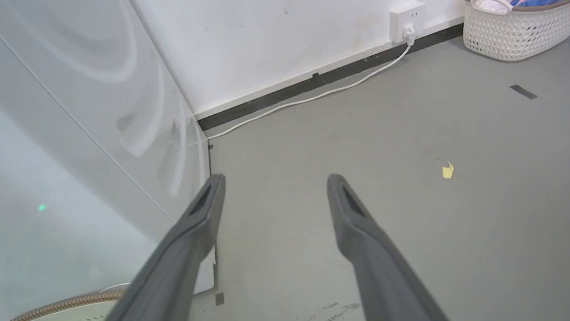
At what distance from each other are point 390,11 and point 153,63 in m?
0.67

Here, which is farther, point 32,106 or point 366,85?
point 366,85

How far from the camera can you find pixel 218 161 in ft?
2.34

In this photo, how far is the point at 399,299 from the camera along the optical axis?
6.2 centimetres

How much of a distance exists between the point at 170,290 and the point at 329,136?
643 millimetres

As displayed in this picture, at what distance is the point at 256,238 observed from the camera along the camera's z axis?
51.6 centimetres

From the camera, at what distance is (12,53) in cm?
18.5

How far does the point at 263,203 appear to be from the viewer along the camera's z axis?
0.57 meters

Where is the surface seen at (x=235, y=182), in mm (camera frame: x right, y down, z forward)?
(-128, 54, 638)

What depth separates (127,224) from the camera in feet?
0.89

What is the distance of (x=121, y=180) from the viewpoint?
0.906 feet

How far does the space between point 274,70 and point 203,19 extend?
234 mm

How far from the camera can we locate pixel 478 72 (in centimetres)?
72.5

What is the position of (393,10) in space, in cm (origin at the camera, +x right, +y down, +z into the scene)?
(31.3, -43.7, 75.1)

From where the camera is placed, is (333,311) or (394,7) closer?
(333,311)

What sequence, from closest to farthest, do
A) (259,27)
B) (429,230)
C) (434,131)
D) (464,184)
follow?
(429,230), (464,184), (434,131), (259,27)

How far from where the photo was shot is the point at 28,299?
31.5 cm

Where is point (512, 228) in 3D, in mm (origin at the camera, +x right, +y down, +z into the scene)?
(379, 114, 426)

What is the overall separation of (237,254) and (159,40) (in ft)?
1.82

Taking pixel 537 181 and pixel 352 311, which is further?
pixel 537 181

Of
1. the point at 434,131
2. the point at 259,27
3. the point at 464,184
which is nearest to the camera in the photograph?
the point at 464,184

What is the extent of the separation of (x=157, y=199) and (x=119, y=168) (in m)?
0.07
